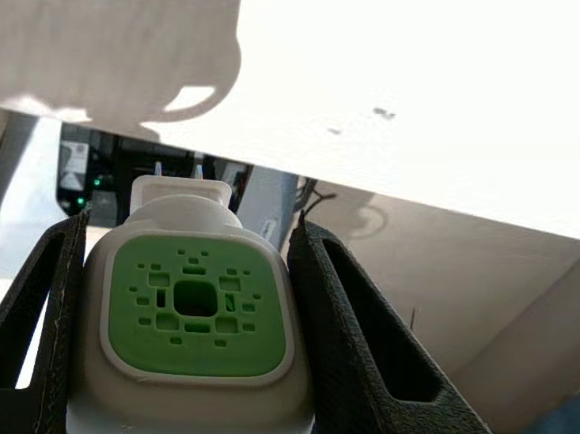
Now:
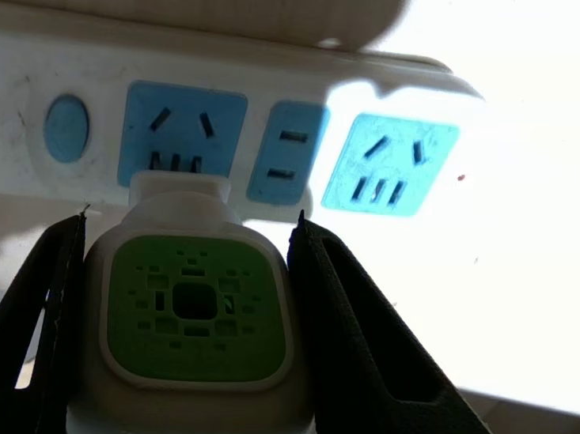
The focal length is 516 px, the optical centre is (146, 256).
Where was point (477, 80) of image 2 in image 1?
out of view
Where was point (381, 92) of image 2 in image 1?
out of view
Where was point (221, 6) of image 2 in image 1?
out of view
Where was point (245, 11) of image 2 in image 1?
out of view
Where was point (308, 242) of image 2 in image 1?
on the gripper
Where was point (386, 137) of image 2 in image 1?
out of view
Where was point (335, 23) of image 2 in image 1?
out of view
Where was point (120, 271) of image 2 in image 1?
on the gripper
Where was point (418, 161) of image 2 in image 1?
out of view
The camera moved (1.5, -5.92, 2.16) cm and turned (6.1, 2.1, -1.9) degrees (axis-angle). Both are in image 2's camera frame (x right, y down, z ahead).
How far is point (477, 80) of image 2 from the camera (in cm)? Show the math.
Match in image 1: out of view, so can't triangulate
Depth ≈ 16.9 cm
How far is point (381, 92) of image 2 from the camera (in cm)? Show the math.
Match in image 1: out of view, so can't triangulate
Depth ≈ 14.2 cm
